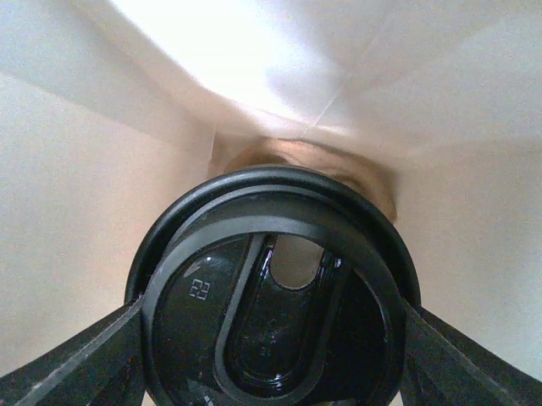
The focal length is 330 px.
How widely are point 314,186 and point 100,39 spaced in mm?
143

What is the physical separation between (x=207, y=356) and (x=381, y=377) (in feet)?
0.146

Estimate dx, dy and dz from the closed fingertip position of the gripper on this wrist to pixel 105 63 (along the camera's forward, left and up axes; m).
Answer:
(0.071, 0.085, 0.106)

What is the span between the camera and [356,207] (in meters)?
0.092

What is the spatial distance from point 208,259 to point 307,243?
2.5 cm

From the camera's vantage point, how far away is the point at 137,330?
0.264 feet

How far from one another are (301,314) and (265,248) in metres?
0.020

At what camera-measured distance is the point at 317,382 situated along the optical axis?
8.4 centimetres

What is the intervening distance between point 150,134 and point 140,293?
0.431 feet

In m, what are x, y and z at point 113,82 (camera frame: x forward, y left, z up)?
(0.173, 0.083, 0.065)

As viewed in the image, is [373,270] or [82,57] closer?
[373,270]

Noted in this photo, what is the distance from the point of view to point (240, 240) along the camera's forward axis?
0.081 meters

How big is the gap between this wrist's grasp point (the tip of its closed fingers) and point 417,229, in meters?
0.157

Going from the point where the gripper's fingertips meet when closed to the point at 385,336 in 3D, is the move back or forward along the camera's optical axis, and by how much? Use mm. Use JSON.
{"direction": "back", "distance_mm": 25}

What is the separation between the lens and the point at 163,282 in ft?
0.267

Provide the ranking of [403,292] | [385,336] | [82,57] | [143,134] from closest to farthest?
[385,336]
[403,292]
[82,57]
[143,134]

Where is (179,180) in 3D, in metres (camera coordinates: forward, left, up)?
(0.230, 0.064, 0.017)

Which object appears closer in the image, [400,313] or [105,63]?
[400,313]

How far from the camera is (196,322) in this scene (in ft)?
0.280

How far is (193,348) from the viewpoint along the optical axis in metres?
0.086

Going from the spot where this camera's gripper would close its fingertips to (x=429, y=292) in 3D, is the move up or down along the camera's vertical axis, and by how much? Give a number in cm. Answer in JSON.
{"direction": "down", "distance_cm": 2.2}

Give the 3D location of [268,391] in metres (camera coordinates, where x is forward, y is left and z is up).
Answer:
(0.085, 0.001, -0.048)

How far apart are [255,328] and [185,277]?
2.3cm

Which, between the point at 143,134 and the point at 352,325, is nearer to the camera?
the point at 352,325

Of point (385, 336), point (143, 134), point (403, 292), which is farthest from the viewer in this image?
point (143, 134)

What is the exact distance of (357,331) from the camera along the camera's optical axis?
0.275 ft

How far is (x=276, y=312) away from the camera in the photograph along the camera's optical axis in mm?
87
